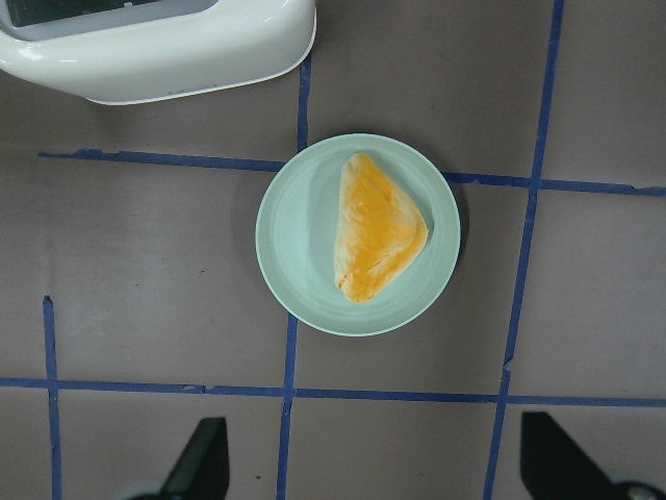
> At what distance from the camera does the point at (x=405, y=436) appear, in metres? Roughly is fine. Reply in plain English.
From where the picture was taken, the point at (x=405, y=436) is about 0.54 m away.
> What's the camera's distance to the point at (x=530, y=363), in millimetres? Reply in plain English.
The point at (x=530, y=363) lies at roughly 530 mm from the camera.
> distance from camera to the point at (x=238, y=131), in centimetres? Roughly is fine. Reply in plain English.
In this image, the depth of the point at (x=238, y=131) is roughly 46 cm.
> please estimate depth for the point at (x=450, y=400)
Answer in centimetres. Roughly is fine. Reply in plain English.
In camera coordinates, the point at (x=450, y=400) has a depth of 53 cm.
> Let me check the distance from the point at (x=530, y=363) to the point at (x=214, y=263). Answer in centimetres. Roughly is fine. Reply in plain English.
In the real scene, the point at (x=530, y=363) and the point at (x=214, y=263) are separated by 35 cm, point to point.
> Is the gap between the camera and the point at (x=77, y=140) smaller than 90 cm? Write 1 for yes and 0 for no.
1
